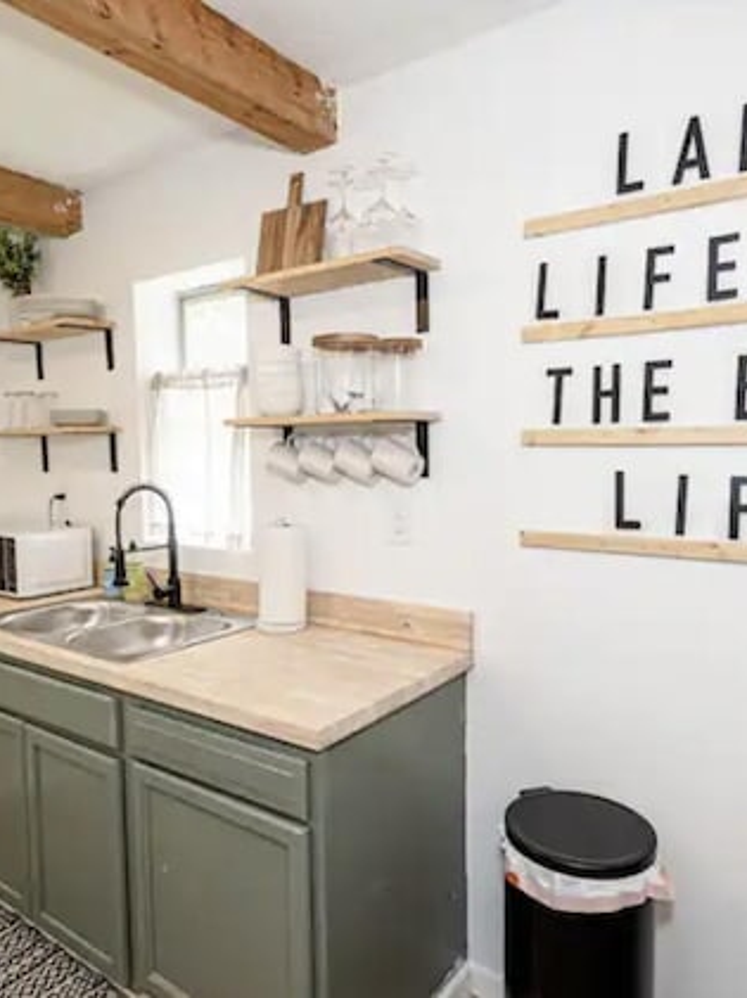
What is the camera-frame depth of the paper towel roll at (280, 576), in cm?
214.8
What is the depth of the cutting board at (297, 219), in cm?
213.6
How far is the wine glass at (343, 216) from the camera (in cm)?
201.0
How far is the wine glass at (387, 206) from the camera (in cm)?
196.8
